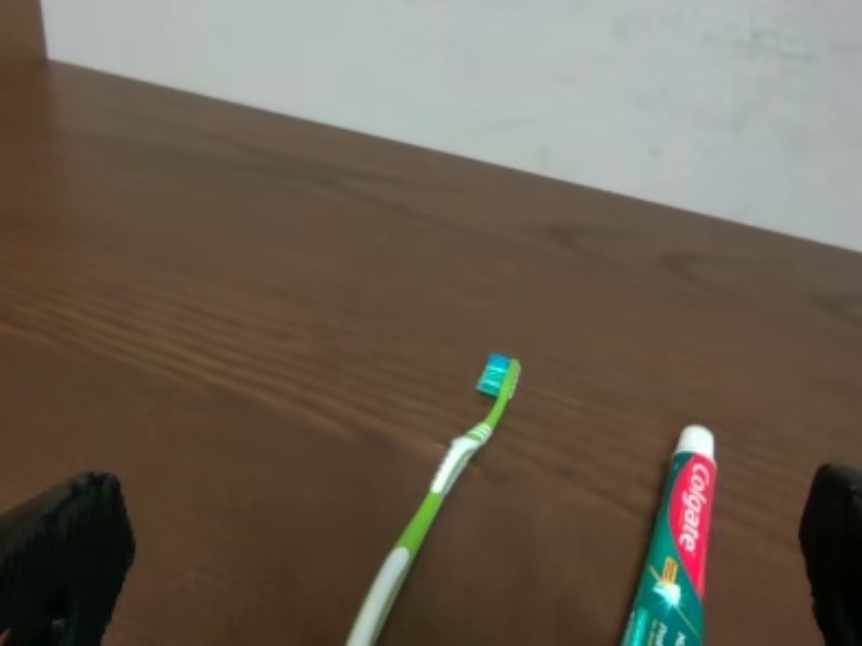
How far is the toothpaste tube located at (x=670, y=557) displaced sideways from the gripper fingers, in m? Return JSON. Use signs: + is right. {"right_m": 0.09}
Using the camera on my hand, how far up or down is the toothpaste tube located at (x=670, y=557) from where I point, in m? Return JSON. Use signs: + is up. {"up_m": -0.16}
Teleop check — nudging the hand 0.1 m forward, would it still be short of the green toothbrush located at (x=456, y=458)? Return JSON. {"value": true}
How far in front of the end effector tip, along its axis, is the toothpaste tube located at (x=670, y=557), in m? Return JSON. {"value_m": 0.13}
